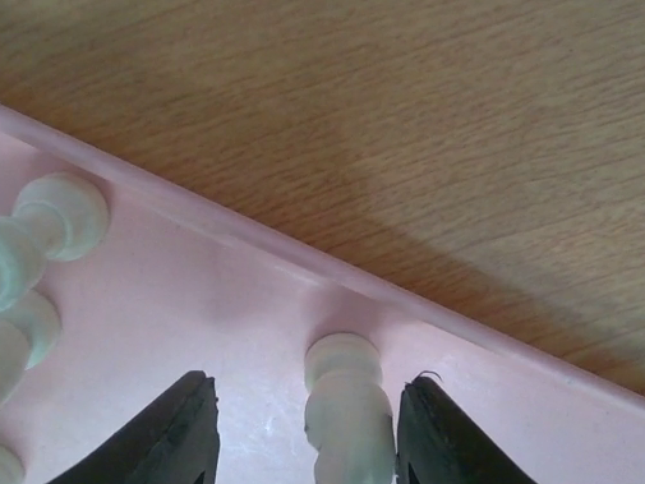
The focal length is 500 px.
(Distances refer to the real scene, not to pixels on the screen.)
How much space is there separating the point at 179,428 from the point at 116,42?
0.070 m

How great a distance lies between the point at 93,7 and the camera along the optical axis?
0.293ft

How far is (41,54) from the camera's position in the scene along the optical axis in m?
0.092

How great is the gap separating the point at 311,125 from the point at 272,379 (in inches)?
2.27

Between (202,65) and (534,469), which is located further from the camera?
(534,469)

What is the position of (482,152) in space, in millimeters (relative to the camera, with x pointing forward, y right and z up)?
(102, 32, 18)

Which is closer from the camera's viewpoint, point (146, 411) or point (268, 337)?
point (146, 411)

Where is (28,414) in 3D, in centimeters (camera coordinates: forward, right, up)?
(11.5, -6.9, -4.0)

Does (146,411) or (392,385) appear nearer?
(146,411)

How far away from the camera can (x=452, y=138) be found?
0.331ft

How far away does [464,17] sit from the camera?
9.3cm

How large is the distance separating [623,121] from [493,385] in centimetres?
6.4

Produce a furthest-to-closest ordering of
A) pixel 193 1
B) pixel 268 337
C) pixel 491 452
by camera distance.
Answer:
pixel 268 337
pixel 193 1
pixel 491 452

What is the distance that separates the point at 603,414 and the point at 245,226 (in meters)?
0.098

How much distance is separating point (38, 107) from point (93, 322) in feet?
0.151

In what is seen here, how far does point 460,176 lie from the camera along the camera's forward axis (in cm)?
10.4

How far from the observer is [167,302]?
0.352 feet

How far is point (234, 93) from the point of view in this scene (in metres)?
0.096

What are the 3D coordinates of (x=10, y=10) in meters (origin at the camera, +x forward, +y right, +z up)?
(0.089, -0.058, 0.043)

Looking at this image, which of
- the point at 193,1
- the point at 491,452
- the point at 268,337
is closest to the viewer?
the point at 491,452

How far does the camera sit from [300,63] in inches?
3.72

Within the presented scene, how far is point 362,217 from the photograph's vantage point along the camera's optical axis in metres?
0.106

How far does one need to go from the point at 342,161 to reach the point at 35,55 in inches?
2.46
